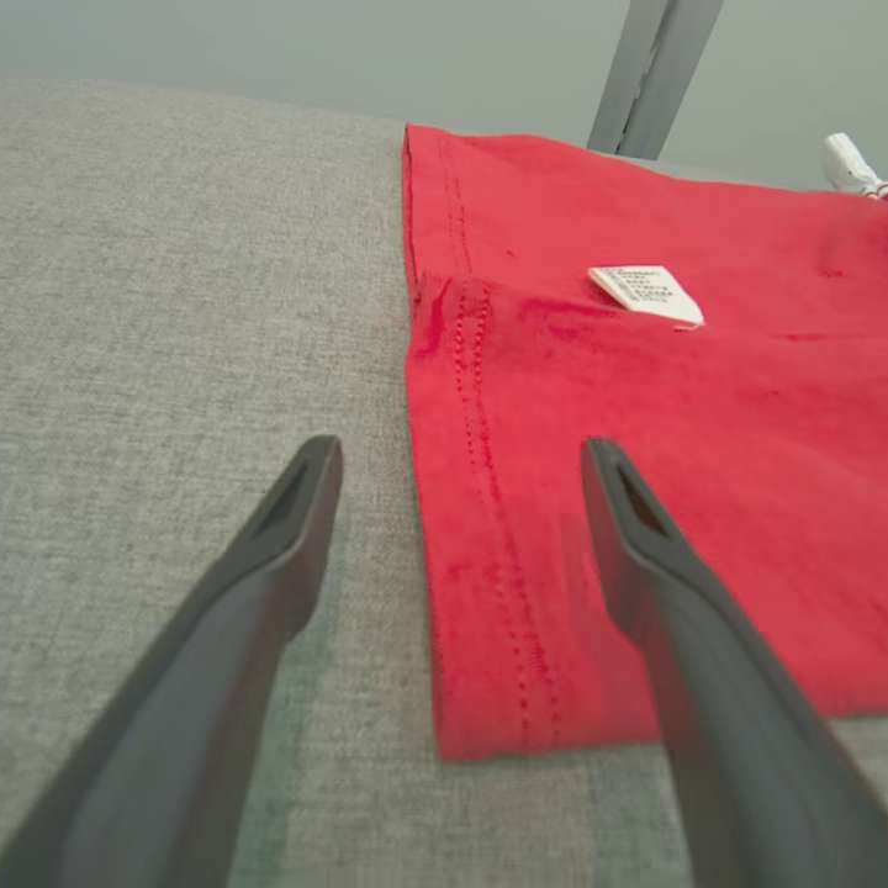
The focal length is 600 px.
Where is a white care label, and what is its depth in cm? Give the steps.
Position in the image: (637, 285)
Edges: (590, 276), (692, 298)
Span in pixels = sqrt((692 - 590)**2 + (298 - 276)**2) = 104 px
True span ~ 3.0 cm
Distance = focal length * true span / span in pixels = 600 * 3.0 / 104 = 17.3 cm
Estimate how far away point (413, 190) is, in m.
0.20
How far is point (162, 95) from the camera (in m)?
0.25
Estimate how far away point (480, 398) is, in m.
0.14
